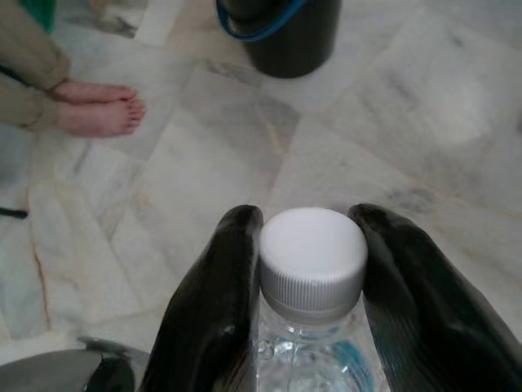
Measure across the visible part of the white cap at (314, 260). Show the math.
Real size ≈ 3.0 cm
Opposite edges: (314, 207), (314, 324)
Size in the image = 324 - 207 = 117 px
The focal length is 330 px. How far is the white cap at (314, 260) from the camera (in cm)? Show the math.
Distance from the camera = focal length · real size / size in the image = 330 · 3.0 / 117 = 8.5 cm
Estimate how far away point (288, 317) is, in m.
0.081
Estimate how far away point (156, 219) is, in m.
0.791
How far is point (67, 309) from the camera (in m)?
0.784
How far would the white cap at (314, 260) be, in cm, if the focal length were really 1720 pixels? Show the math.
Distance from the camera = focal length · real size / size in the image = 1720 · 3.0 / 117 = 44.1 cm
